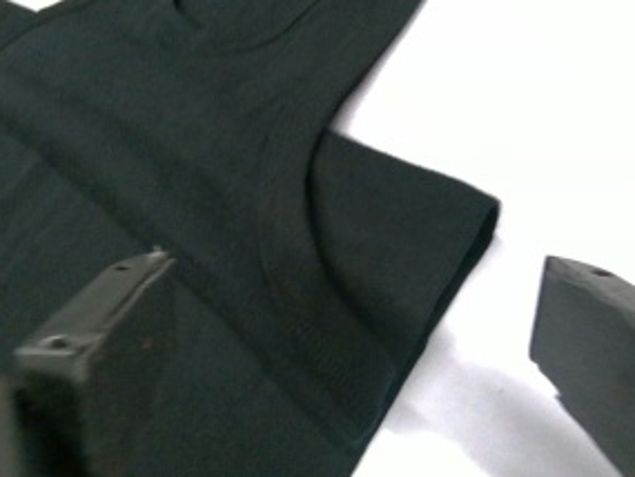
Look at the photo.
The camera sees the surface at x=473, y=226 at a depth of 0.143 m.
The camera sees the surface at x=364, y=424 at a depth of 0.132 m.
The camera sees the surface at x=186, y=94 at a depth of 0.218 m.
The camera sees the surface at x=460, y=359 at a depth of 0.135 m.
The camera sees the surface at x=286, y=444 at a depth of 0.136 m.
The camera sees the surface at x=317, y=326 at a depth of 0.148 m.
